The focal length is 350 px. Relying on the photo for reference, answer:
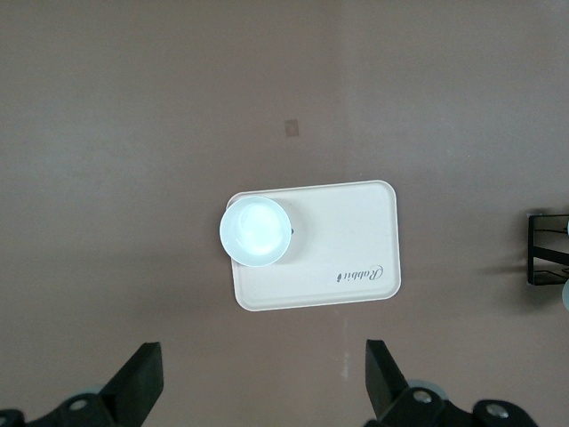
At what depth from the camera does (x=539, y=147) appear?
61.9cm

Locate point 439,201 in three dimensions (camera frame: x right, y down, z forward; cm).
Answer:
(27.8, -2.9, 62.7)

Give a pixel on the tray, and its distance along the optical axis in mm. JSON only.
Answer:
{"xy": [355, 231], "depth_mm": 628}

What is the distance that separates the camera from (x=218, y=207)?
62.4cm

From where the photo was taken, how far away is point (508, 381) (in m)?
0.659

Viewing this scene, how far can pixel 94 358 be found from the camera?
64.8 centimetres

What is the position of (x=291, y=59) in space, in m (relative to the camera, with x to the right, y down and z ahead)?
(0.007, -0.277, 0.601)

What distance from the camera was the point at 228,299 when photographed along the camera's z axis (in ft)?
2.100

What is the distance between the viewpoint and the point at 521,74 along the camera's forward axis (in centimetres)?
60.6

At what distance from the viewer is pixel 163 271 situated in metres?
0.634

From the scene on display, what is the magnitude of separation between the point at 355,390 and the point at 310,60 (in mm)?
616

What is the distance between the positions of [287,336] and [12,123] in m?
0.629

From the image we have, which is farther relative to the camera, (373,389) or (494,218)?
(494,218)

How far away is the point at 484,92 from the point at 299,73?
33.3 centimetres

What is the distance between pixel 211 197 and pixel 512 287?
1.923 feet

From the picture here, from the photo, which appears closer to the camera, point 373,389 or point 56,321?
point 373,389

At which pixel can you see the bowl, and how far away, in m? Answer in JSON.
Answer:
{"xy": [256, 231], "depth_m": 0.610}

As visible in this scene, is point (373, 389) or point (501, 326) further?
point (501, 326)

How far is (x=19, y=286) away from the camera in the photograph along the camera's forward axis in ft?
2.084
